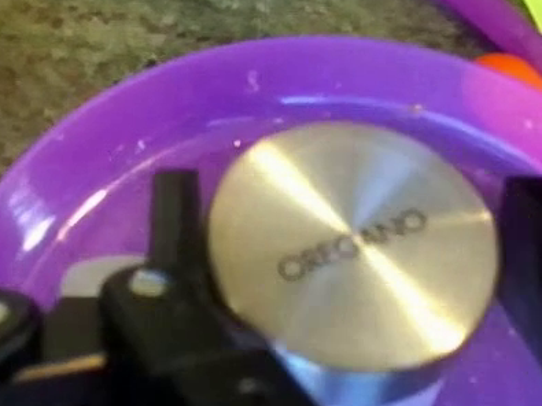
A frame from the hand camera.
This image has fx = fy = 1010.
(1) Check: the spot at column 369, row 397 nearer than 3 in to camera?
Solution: no
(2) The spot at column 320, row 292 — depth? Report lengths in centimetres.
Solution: Close to 14.3 cm.
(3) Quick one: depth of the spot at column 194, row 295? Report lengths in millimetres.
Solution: Close to 123 mm.
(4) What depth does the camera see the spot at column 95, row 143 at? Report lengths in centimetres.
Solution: Approximately 25.4 cm.
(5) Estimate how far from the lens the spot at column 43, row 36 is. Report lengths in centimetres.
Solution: Somewhere near 29.6 cm.
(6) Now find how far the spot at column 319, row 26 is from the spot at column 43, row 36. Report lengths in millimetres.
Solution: 84 mm
